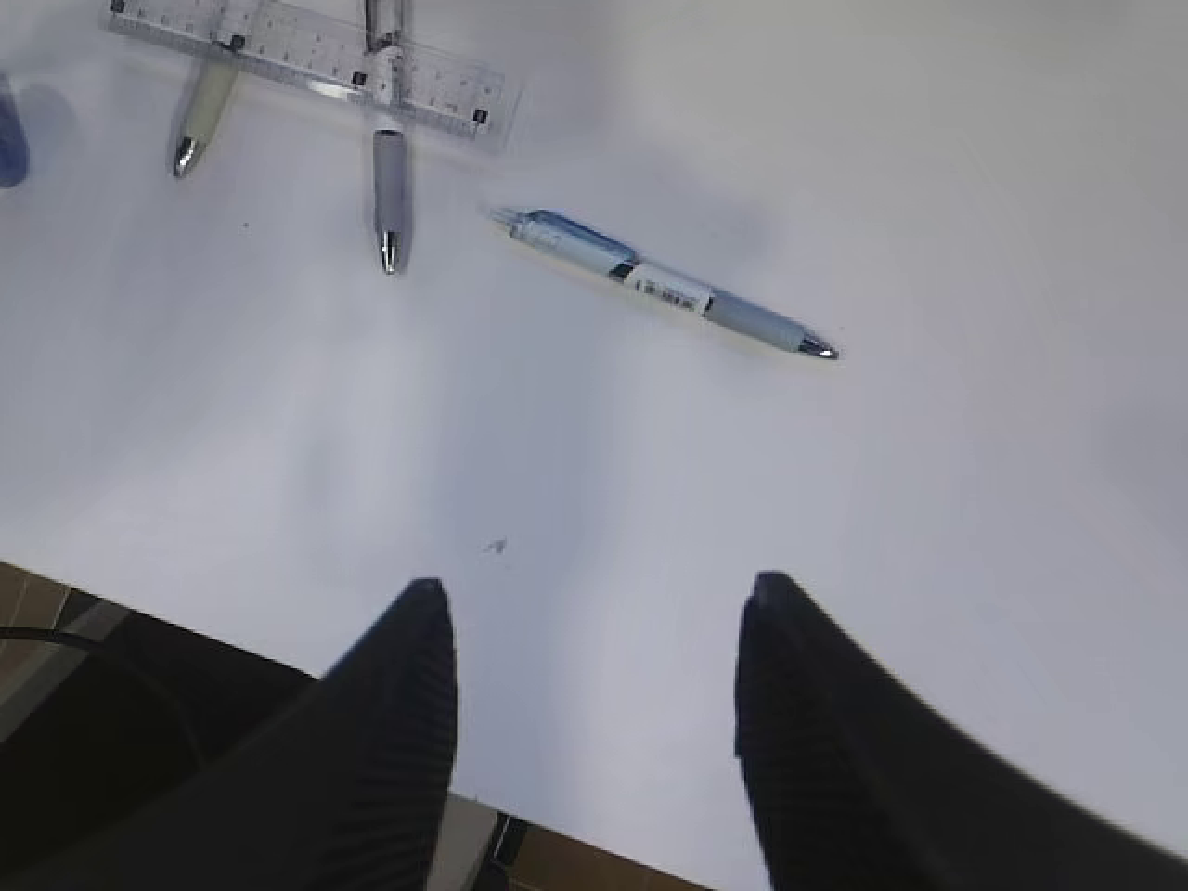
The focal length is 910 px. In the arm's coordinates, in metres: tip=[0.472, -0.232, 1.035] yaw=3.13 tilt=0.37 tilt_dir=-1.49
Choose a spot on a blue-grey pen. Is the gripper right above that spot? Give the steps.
Blue-grey pen: pixel (546, 231)
Where the gripper would land: (599, 438)
Error right in the image: about -0.021 m
Error up in the image: about 0.083 m
Image right, in the arm's axes = (cos(yaw), sin(yaw)) = (cos(3.13), sin(3.13)) = (-1.000, 0.012)
Image up, in the arm's axes = (-sin(yaw), cos(yaw)) = (-0.012, -1.000)
Move = error right * image right + error up * image up = -0.021 * (-1.000, 0.012) + 0.083 * (-0.012, -1.000) = (0.020, -0.083) m
Goal = tip + move = (0.472, -0.232) + (0.020, -0.083) = (0.492, -0.315) m
Distance to move = sqrt(0.020^2 + (-0.083)^2) = 0.085 m
Lined up (within 0.02 m)? 0.085 >= 0.02, so no
